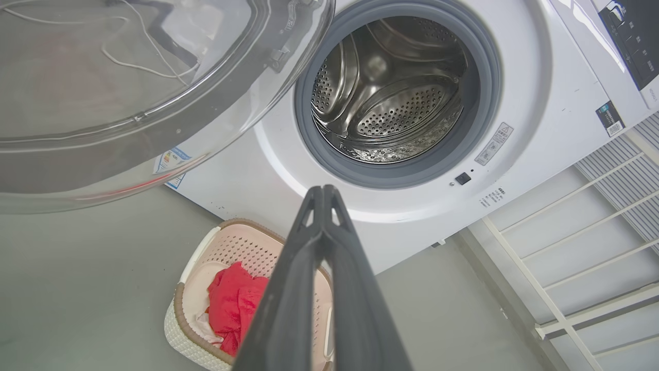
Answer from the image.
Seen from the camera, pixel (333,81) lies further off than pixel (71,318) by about 0.398 m.
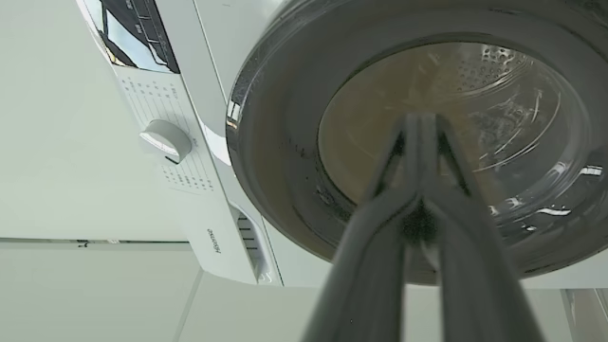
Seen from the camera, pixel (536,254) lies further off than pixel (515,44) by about 0.197 m.
